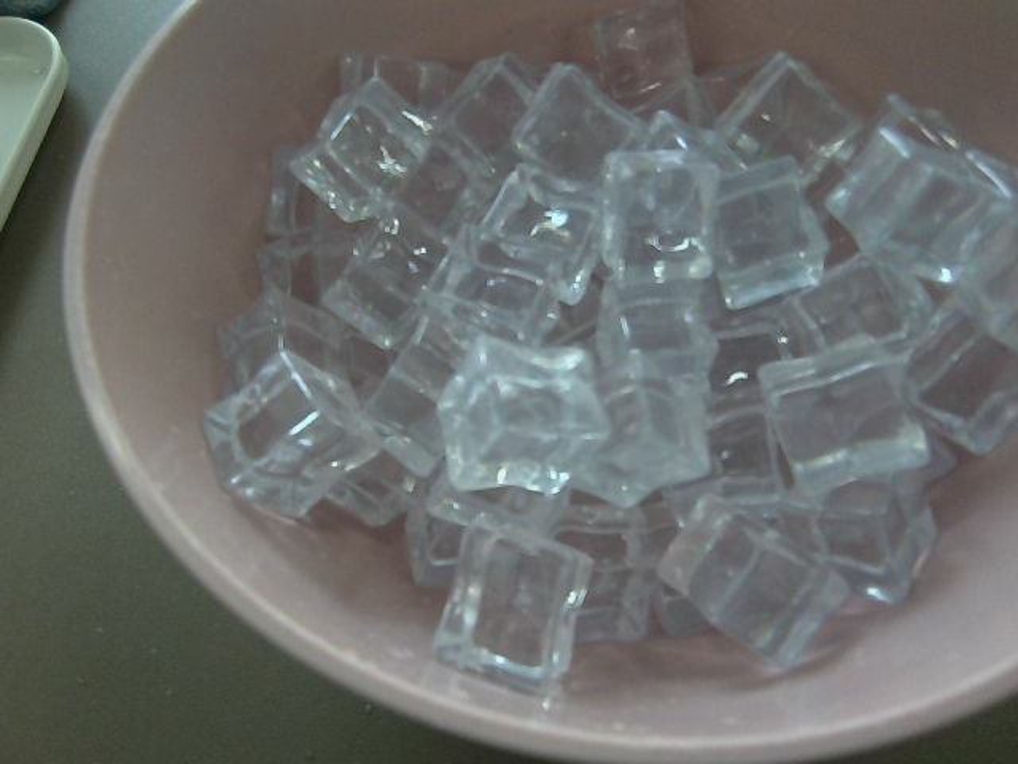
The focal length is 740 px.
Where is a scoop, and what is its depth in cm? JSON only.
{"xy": [34, 64], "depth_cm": 29.1}
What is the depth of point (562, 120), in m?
0.175
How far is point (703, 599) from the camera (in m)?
0.136
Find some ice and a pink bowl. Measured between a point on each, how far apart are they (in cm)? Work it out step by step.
Ice: at (514, 604), depth ≈ 13.2 cm
Pink bowl: at (234, 80), depth ≈ 16.4 cm
Gap across the image ≈ 12.3 cm
Depth gap = 16.4 - 13.2 = 3.2 cm
Distance = sqrt(gap across the image^2 + depth gap^2) = sqrt(12.3^2 + 3.2^2) = 12.7 cm
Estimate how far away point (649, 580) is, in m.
0.149
